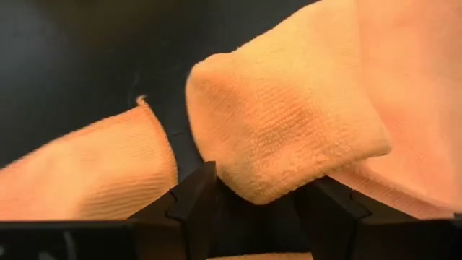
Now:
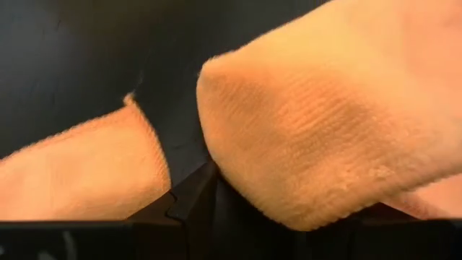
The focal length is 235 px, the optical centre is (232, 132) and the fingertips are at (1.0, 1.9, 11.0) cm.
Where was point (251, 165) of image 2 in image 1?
[227, 152]
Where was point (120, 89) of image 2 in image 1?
[120, 89]
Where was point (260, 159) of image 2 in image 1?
[234, 147]
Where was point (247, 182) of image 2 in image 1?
[224, 166]
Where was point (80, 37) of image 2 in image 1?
[78, 43]
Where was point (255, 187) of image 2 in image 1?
[229, 170]
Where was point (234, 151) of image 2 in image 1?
[215, 140]
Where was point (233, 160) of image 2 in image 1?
[214, 148]
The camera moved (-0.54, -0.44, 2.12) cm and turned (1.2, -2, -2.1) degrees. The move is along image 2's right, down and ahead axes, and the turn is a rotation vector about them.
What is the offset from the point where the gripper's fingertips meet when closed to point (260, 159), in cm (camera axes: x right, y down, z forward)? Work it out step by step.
In image 1: (234, 147)
Lens distortion: small
With the camera's turn undone = (234, 147) rotated by (-1.2, 2, 2.1) degrees = (242, 152)
Parallax in x = 242 − 260 = -18 px
Pixels from centre = 242 − 232 = 10 px
Depth = (focal length × move right − pixels from centre × move ahead) / parallax = (235 × (-0.54) − 10 × 2.12) / (-18) = (-126.9 − 21.2) / (-18) = -148.1 / (-18) = 8.2 cm
Right of the camera = (x − centre x) × depth / focal length = (260 − 232) × 8.2 / 235 = 1.0 cm
Down from the camera = (y − centre y) × depth / focal length = (159 − 132) × 8.2 / 235 = 0.9 cm
From the fingertips = (right, down, depth) − fingertips = (1.0, 0.9, 8.2) − (1.0, 1.9, 11.0) = (0.0, -1.0, -2.8) cm
Between the fingers? no
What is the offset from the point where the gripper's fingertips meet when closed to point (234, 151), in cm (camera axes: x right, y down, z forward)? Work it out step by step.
In image 1: (215, 140)
Lens distortion: small
With the camera's turn undone = (215, 140) rotated by (-1.2, 2, 2.1) degrees = (223, 144)
Parallax in x = 223 − 234 = -11 px
Pixels from centre = 223 − 232 = -9 px
Depth = (focal length × move right − pixels from centre × move ahead) / parallax = (235 × (-0.54) − (-9) × 2.12) / (-11) = (-126.9 − (-19.08)) / (-11) = -107.82 / (-11) = 9.8 cm
Right of the camera = (x − centre x) × depth / focal length = (234 − 232) × 9.8 / 235 = 0.1 cm
Down from the camera = (y − centre y) × depth / focal length = (151 − 132) × 9.8 / 235 = 0.8 cm
From the fingertips = (right, down, depth) − fingertips = (0.1, 0.8, 9.8) − (1.0, 1.9, 11.0) = (-0.9, -1.1, -1.2) cm
Between the fingers? maybe
